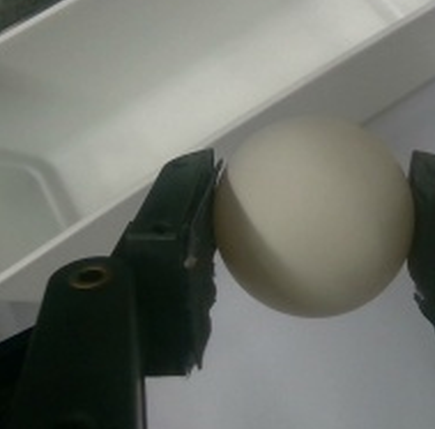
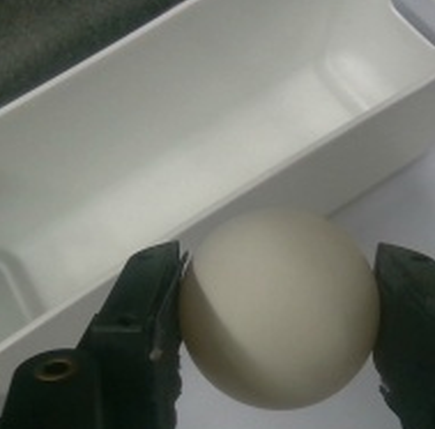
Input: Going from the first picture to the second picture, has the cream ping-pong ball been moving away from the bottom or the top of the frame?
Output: the top
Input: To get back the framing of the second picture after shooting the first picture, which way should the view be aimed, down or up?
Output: up
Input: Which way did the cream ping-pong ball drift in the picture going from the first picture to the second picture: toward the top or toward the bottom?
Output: toward the bottom
